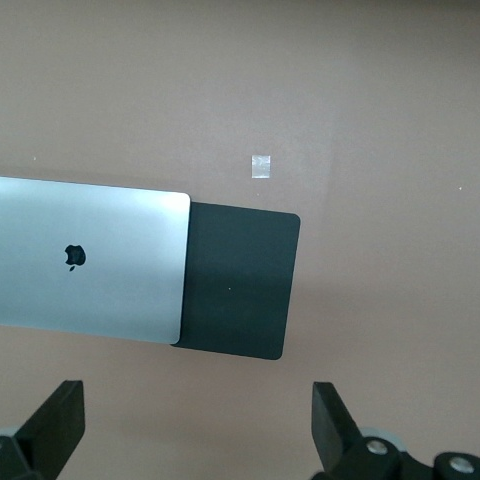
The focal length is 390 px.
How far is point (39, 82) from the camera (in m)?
0.525
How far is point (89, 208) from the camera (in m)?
0.529
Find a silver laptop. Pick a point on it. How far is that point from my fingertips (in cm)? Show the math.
Where the fingertips would meet: at (198, 390), depth ≈ 16.4 cm
Silver laptop: at (74, 257), depth ≈ 53.8 cm
Forward = object depth − fingertip depth = 53.8 − 16.4 = 37.4 cm
Right of the fingertips ≈ -19.6 cm
Down from the fingertips ≈ -4.4 cm
Distance = √(forward² + right² + down²) = √(37.4² + (-19.6)² + (-4.4)²) = 42.5 cm
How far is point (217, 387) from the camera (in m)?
0.558
